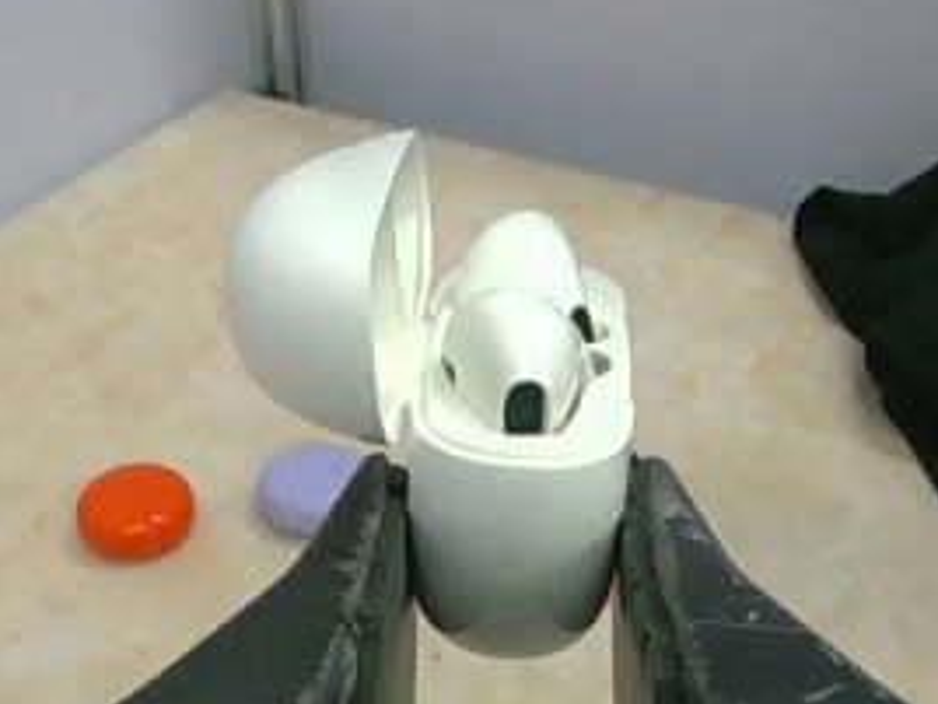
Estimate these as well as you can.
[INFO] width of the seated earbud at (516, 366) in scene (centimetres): 1.3
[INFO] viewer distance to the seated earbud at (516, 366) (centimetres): 11.9
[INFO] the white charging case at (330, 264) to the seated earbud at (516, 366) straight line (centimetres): 1.8
